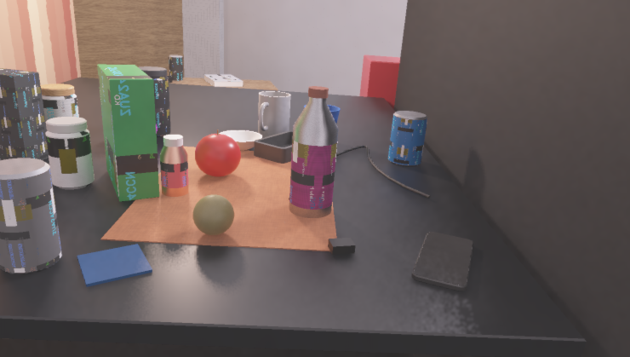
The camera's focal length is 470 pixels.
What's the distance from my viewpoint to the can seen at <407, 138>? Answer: About 40 inches
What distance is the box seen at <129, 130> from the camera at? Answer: About 29 inches
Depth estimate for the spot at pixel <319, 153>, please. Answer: About 28 inches
